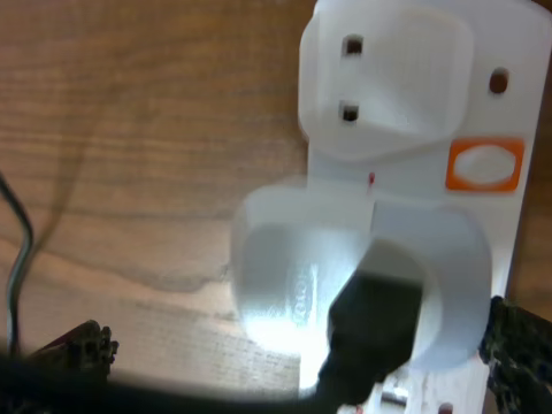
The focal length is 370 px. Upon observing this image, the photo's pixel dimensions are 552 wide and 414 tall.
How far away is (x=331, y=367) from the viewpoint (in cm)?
6.1

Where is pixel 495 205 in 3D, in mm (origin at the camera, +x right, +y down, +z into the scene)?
(63, -1, 107)

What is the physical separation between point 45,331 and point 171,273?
10.9cm

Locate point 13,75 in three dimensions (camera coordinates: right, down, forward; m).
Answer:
(-0.133, -0.067, 0.188)

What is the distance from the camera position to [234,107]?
15.4 cm

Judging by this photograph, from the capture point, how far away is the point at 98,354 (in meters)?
0.09

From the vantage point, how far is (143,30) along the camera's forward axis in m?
0.16

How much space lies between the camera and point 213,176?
164mm

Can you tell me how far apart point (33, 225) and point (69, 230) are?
0.03m

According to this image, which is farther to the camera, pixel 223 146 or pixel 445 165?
pixel 223 146

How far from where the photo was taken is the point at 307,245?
0.09 meters

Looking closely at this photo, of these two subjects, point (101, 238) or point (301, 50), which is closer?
point (301, 50)

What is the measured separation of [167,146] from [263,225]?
90 mm

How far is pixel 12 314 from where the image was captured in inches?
9.25

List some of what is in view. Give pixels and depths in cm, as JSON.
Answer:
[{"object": "white adapter", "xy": [290, 267], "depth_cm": 9.6}, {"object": "unused outlet", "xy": [391, 69], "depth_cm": 10.2}, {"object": "orange-ringed switch", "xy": [484, 163], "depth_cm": 10.2}]

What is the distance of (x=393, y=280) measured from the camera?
0.09 m

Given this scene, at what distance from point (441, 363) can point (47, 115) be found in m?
0.20

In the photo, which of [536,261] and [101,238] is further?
[101,238]
